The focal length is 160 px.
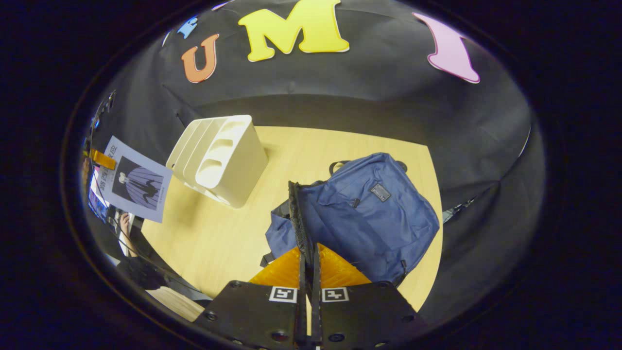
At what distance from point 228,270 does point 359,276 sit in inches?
15.96

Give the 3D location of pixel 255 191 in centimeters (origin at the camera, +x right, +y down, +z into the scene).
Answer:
(-16.1, 0.3, 47.2)

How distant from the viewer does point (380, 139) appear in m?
0.51

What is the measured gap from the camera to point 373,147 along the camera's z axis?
0.50 meters

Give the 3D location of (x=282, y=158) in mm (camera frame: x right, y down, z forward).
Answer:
(-88, -121, 527)

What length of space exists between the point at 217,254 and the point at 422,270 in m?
0.56

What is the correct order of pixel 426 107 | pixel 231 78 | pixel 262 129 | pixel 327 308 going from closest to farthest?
pixel 327 308, pixel 426 107, pixel 231 78, pixel 262 129

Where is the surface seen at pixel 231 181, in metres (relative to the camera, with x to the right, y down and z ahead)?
(-0.190, -0.026, 0.361)

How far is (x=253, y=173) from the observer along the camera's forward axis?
45.4cm

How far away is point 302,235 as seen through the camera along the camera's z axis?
0.14m

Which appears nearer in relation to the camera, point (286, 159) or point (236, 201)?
point (236, 201)

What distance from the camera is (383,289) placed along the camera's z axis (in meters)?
0.06

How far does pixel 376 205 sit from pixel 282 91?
1.662 ft

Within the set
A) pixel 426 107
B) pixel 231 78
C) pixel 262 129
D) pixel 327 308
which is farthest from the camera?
pixel 262 129

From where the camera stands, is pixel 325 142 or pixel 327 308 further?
pixel 325 142

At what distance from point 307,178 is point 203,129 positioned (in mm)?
453

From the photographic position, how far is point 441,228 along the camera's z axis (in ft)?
1.04

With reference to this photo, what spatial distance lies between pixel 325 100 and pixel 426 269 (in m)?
0.64

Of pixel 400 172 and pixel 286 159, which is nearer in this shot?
pixel 400 172

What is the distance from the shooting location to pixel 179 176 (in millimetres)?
452

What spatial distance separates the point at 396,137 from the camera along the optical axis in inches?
18.67

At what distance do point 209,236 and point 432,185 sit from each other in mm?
721

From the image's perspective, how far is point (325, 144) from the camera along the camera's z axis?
0.53 m
